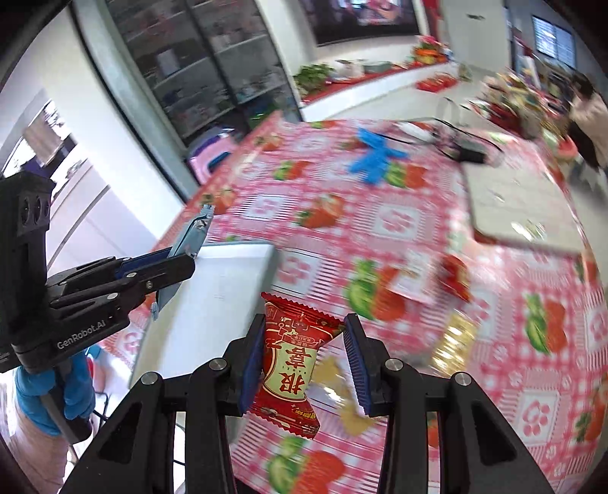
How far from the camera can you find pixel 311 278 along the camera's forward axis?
323 millimetres

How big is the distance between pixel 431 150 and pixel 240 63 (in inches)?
60.26

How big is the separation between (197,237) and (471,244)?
13.19 inches

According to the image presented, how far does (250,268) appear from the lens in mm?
360

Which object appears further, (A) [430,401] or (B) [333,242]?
(B) [333,242]

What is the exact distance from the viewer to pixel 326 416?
0.215 meters

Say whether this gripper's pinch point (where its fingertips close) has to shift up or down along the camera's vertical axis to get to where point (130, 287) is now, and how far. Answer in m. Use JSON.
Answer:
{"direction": "up", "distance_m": 0.020}

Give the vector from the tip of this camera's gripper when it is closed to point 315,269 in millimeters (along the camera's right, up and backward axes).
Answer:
(12, 24, -201)

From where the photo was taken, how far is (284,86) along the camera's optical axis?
140.8 centimetres

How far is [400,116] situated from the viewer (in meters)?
1.587

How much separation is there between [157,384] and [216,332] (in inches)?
10.73

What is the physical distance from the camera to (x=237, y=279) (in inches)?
14.01

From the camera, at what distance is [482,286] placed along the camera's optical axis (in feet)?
0.778

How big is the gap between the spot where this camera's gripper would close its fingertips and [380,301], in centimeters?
17.1

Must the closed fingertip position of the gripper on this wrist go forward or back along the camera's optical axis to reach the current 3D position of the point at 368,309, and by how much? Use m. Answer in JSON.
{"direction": "forward", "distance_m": 0.144}

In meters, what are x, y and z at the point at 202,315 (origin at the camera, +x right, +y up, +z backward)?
(-0.164, -0.087, -0.337)

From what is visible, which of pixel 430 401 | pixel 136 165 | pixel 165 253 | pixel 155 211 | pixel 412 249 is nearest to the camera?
pixel 430 401

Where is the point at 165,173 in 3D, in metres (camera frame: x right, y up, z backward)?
(-0.780, 0.479, -1.061)

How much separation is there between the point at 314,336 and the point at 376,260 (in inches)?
8.70

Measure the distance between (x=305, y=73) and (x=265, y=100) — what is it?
0.507 metres

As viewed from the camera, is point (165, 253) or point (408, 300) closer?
point (165, 253)

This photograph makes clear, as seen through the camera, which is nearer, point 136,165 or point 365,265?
point 365,265

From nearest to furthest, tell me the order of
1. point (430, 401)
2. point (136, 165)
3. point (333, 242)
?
point (430, 401)
point (333, 242)
point (136, 165)

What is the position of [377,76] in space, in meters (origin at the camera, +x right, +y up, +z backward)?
(0.697, 1.799, -1.694)

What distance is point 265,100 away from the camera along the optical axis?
4.721 feet

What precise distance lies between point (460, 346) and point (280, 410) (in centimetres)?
19.8

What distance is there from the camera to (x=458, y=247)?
0.278 m
